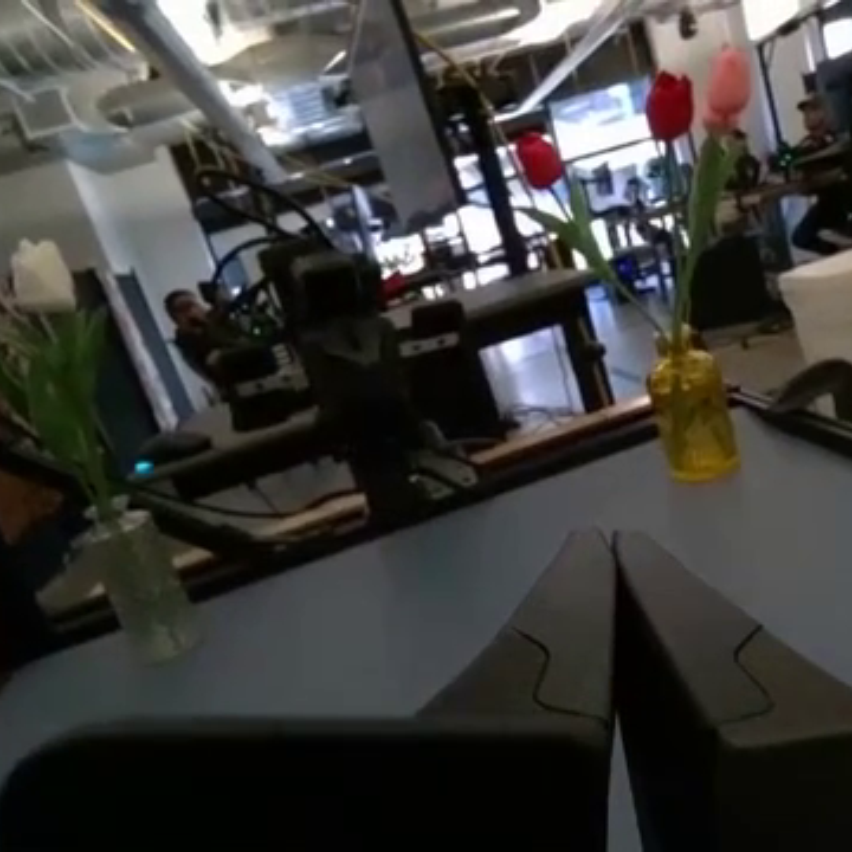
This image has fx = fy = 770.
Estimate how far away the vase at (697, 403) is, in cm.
65.7
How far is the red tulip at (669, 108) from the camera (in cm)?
50.2
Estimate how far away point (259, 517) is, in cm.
93.2
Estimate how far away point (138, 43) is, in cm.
349.1
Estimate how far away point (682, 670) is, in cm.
6.6
